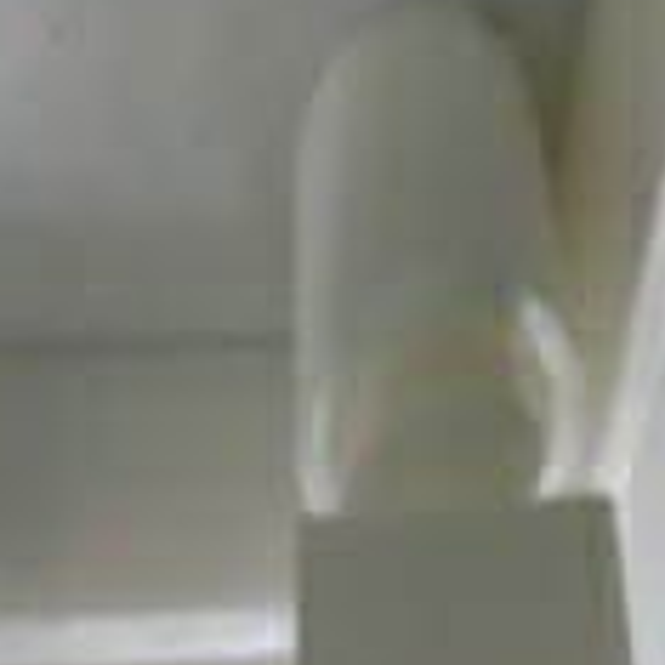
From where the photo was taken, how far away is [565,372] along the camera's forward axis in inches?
3.89

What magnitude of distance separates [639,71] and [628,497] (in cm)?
3.3

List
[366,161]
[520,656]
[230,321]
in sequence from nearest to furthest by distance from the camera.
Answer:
[520,656] < [366,161] < [230,321]

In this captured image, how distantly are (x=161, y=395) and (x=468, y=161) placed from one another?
5.2 cm

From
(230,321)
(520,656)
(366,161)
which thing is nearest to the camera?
(520,656)

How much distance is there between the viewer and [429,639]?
82mm

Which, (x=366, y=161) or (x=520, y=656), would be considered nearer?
(x=520, y=656)

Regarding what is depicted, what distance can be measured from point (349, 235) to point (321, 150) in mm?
11

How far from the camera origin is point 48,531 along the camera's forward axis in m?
0.122

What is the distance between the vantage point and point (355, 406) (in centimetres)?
9.7

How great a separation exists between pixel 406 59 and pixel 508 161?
14 mm

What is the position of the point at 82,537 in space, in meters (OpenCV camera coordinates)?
(-0.033, 0.015, 0.122)

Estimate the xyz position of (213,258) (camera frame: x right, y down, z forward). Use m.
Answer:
(-0.017, -0.006, 0.127)

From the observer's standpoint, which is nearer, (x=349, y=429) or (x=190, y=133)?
(x=349, y=429)

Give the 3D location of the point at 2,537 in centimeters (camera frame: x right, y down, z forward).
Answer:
(-4.3, 1.5, 12.1)

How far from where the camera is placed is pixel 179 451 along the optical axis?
0.419 ft

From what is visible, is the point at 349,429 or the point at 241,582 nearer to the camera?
the point at 349,429

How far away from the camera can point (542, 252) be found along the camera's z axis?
0.102 metres

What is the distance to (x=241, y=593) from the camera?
0.393 feet

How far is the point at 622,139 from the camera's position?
98mm

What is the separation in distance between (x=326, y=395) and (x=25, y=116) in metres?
0.045

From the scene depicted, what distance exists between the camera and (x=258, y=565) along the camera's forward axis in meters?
0.121

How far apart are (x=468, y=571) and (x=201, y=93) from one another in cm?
5.2
